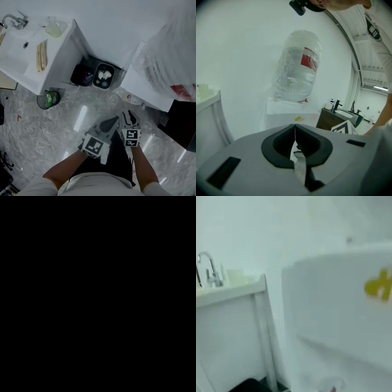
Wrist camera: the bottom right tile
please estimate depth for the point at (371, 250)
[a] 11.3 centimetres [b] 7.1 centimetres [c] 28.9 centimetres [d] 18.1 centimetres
[a] 11.3 centimetres
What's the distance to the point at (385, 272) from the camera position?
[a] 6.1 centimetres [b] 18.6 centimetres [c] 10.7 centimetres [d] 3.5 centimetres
[c] 10.7 centimetres
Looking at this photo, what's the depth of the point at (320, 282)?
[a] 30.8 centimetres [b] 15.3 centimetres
[b] 15.3 centimetres
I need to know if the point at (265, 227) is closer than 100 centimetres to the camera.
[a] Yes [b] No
[a] Yes
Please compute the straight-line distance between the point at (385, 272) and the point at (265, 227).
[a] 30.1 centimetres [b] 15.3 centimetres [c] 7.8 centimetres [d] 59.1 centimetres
[d] 59.1 centimetres
